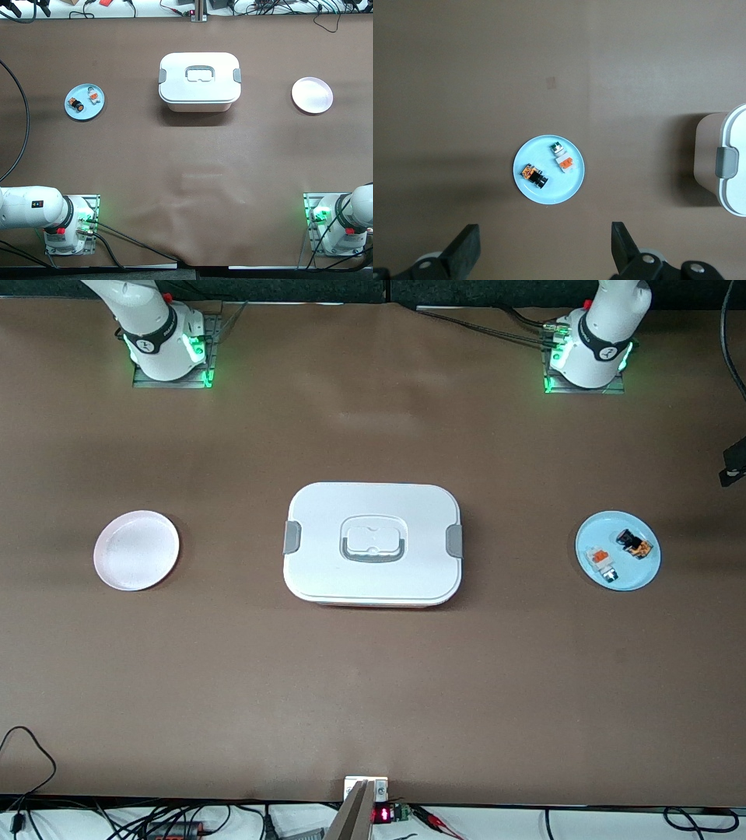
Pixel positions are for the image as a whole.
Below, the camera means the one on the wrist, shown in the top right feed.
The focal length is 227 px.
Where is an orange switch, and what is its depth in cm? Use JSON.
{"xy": [532, 174], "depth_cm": 57.6}
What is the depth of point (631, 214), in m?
0.62
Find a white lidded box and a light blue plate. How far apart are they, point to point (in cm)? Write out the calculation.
White lidded box: pixel (735, 146), depth ≈ 44.2 cm
Light blue plate: pixel (555, 188), depth ≈ 60.4 cm
Offset in the image plane ≈ 37.7 cm
Depth offset = 60.4 - 44.2 = 16.2 cm
Total distance = sqrt(offset in the image plane^2 + depth offset^2) = sqrt(37.7^2 + 16.2^2) = 41.0 cm
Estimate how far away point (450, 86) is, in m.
0.57
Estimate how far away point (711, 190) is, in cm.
51.5
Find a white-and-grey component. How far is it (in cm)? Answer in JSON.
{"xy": [562, 159], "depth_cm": 56.9}
